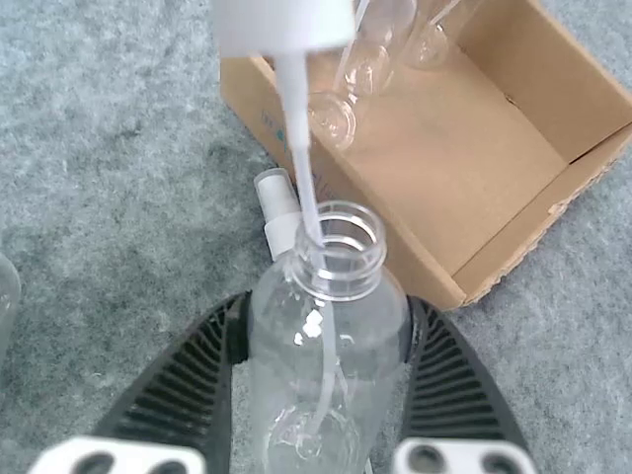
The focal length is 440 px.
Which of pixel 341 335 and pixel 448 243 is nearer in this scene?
pixel 341 335

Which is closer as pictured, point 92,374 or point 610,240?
point 92,374

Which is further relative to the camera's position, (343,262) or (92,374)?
(92,374)

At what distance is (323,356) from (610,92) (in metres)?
0.22

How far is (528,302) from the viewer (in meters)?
0.25

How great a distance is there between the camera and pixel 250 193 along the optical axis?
9.13 inches

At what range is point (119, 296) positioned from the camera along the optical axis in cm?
20.3

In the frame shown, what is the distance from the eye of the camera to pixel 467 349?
0.11 metres

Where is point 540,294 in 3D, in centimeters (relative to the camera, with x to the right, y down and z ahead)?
(12.2, 3.2, 25.2)

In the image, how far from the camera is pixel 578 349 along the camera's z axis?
0.25 meters

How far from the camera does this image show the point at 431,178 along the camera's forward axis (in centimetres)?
25.7

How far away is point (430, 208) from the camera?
0.821ft

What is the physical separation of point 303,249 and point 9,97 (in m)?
0.20

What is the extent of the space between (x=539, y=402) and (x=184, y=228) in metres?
0.20

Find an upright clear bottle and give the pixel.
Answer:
[326,297]

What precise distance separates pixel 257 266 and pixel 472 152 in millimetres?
147

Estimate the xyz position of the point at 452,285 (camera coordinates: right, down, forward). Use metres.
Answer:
(0.050, 0.019, 0.176)

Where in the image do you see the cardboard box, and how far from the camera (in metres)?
[474, 178], 0.263 metres

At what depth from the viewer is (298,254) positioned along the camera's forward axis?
0.362ft
